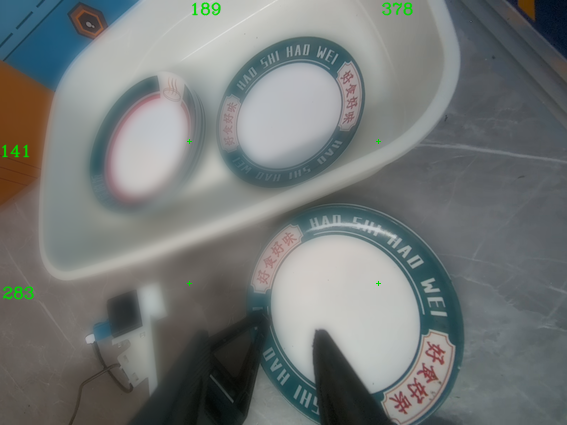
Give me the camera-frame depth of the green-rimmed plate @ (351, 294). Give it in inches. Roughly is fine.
9
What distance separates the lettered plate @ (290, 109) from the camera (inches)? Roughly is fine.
11
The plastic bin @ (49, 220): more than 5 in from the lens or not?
yep
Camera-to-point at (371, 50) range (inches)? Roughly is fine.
11
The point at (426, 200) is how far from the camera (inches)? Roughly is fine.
9
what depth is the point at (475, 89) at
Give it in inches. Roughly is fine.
10
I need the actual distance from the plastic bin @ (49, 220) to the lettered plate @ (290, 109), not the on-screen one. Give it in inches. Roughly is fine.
13
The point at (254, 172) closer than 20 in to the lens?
yep
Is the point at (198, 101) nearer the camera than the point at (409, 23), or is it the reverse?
point at (409, 23)
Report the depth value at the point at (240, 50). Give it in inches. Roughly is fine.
13
